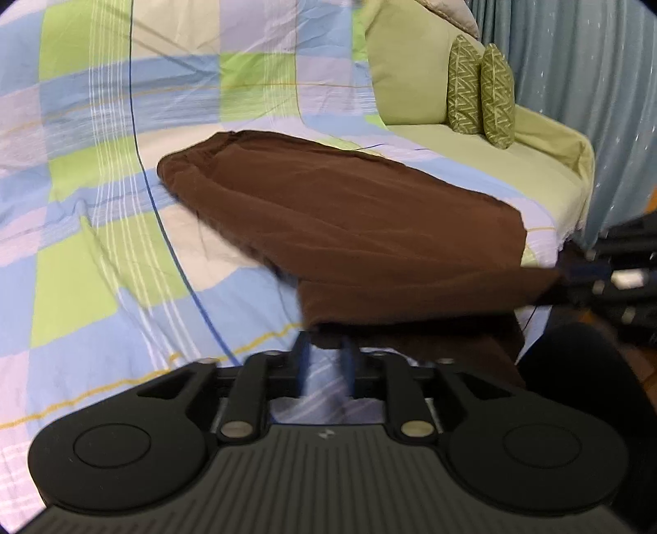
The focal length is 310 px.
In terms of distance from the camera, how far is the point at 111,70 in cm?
33.6

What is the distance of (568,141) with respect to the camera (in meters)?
0.926

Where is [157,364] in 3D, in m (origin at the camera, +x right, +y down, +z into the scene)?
(-0.098, 0.055, 0.150)

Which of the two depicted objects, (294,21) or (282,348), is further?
(294,21)

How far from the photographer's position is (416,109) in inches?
32.40

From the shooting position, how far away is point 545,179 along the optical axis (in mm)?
692

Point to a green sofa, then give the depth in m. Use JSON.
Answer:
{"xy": [534, 164], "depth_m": 0.795}

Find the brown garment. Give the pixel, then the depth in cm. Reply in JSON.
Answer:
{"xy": [349, 218], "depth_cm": 26.1}

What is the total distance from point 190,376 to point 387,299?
111 millimetres

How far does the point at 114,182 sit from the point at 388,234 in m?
0.373

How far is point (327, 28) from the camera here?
53.0 cm

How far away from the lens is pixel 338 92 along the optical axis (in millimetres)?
619

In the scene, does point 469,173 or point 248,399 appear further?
point 469,173

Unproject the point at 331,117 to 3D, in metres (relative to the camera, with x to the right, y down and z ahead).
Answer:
(0.007, -0.331, 0.616)

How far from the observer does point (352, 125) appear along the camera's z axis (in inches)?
23.52

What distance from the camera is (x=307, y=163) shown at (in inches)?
13.14

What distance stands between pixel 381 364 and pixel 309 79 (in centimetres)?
65.4

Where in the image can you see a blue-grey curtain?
[583, 82]

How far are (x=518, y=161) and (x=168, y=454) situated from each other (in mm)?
1024

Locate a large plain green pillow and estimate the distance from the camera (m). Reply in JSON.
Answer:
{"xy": [407, 70], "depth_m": 0.722}
